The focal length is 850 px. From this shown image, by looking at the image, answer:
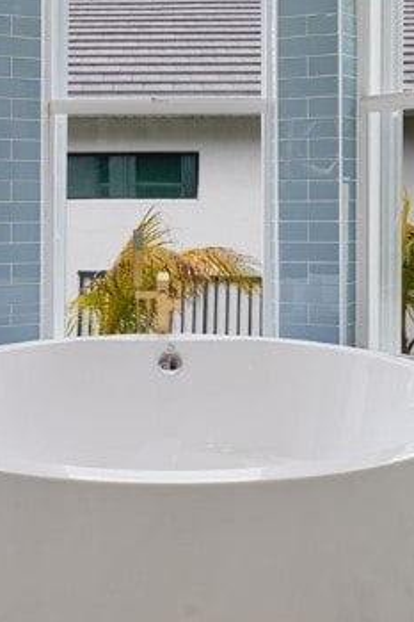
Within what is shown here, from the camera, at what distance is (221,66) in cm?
331

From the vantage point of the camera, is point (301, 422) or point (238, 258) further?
point (238, 258)

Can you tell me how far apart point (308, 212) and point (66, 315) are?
1034 millimetres

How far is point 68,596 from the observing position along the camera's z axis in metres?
1.47

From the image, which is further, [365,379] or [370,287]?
[370,287]

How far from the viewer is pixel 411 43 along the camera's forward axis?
3132mm

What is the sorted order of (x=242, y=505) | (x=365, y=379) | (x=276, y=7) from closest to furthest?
(x=242, y=505)
(x=365, y=379)
(x=276, y=7)

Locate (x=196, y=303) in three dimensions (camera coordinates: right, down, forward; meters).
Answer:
(-0.04, -0.04, 3.42)

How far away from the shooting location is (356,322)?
3.29 metres

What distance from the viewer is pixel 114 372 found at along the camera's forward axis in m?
2.87

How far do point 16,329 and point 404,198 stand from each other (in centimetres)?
155

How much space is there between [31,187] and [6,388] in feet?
2.96

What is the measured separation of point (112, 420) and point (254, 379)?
1.63 ft

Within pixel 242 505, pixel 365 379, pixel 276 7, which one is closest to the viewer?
pixel 242 505

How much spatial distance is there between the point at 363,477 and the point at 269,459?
4.60 feet

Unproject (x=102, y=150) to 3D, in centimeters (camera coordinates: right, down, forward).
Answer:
(-42, -64, 330)

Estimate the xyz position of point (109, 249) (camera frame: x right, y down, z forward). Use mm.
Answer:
(-390, -247, 3353)

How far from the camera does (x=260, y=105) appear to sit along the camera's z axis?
10.7ft

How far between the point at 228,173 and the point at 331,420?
110 centimetres

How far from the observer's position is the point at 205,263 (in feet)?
11.1

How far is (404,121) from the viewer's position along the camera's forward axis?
3.18 metres

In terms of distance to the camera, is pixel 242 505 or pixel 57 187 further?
pixel 57 187

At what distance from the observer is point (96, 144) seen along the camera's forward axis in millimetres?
3298
